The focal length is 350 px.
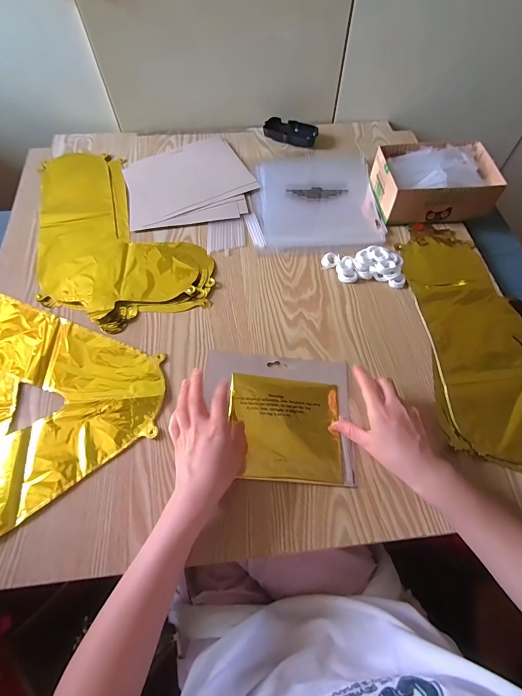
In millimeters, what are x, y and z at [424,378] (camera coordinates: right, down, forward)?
(226, 43, 486)

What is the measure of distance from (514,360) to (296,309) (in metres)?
0.317

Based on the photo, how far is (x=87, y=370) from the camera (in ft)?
1.583

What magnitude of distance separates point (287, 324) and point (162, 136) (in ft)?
1.736

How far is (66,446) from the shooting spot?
43.7 centimetres

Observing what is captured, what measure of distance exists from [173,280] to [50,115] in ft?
1.969

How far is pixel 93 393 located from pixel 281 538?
0.977ft

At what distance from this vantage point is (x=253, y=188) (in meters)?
0.673

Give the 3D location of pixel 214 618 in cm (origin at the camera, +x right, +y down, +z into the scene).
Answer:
(-6.2, 36.3, 47.3)

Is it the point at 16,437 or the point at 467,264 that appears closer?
the point at 16,437

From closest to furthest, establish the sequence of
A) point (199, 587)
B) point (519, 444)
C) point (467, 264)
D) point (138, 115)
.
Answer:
point (519, 444)
point (199, 587)
point (467, 264)
point (138, 115)

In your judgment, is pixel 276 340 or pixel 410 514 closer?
pixel 410 514

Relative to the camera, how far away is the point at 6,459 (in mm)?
429

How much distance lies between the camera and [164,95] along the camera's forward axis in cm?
69.1

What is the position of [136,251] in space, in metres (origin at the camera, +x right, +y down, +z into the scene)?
(-0.208, -0.163, 0.592)

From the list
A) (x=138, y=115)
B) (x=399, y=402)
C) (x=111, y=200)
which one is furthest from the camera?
(x=138, y=115)

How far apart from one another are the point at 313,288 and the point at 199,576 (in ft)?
1.520

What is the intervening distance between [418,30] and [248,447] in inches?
32.42

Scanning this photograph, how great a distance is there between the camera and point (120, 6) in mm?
573

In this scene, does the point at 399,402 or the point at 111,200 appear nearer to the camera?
the point at 399,402

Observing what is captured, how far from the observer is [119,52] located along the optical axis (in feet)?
2.052

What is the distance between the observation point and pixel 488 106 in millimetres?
782

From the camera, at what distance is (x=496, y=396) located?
469 millimetres
